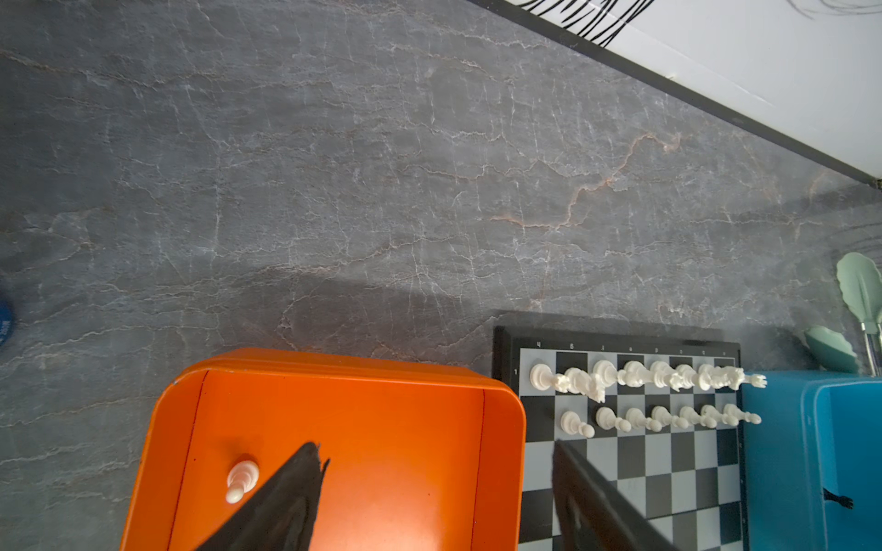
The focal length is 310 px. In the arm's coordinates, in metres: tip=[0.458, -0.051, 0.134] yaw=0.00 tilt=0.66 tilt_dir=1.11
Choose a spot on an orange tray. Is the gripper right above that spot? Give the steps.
Orange tray: at (418, 429)
Where the gripper would land: (376, 383)
Error right in the picture ≈ 0.029 m
Error up in the picture ≈ -0.031 m
Picture right, in the arm's axes = (cos(yaw), sin(yaw)) = (cos(0.00), sin(0.00)) = (1.000, 0.000)
Picture up, in the arm's axes = (-sin(yaw), cos(yaw)) = (0.000, 1.000)
Move = error right * picture right + error up * picture up = 0.029 * (1.000, 0.000) + (-0.031) * (0.000, 1.000) = (0.029, -0.031) m
Goal = tip + move = (0.458, -0.051) + (0.029, -0.031) = (0.487, -0.082) m
Distance to move = sqrt(0.029^2 + (-0.031)^2) = 0.042 m
Lined up (within 0.02 m)? 0.042 >= 0.02, so no
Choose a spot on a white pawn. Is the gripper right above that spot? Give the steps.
White pawn: at (571, 423)
Where the gripper would land: (376, 383)
Error right in the picture ≈ 0.143 m
Error up in the picture ≈ -0.034 m
Picture right, in the arm's axes = (cos(yaw), sin(yaw)) = (cos(0.00), sin(0.00)) = (1.000, 0.000)
Picture up, in the arm's axes = (-sin(yaw), cos(yaw)) = (0.000, 1.000)
Move = error right * picture right + error up * picture up = 0.143 * (1.000, 0.000) + (-0.034) * (0.000, 1.000) = (0.143, -0.034) m
Goal = tip + move = (0.458, -0.051) + (0.143, -0.034) = (0.601, -0.085) m
Distance to move = sqrt(0.143^2 + (-0.034)^2) = 0.147 m
Lined up (within 0.02 m)? 0.147 >= 0.02, so no
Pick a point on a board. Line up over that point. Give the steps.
Board: at (675, 471)
Where the gripper would land: (376, 383)
Error right in the picture ≈ 0.261 m
Error up in the picture ≈ -0.087 m
Picture right, in the arm's axes = (cos(yaw), sin(yaw)) = (cos(0.00), sin(0.00)) = (1.000, 0.000)
Picture up, in the arm's axes = (-sin(yaw), cos(yaw)) = (0.000, 1.000)
Move = error right * picture right + error up * picture up = 0.261 * (1.000, 0.000) + (-0.087) * (0.000, 1.000) = (0.261, -0.087) m
Goal = tip + move = (0.458, -0.051) + (0.261, -0.087) = (0.719, -0.138) m
Distance to move = sqrt(0.261^2 + (-0.087)^2) = 0.275 m
Lined up already (within 0.02 m)? 0.275 >= 0.02, so no
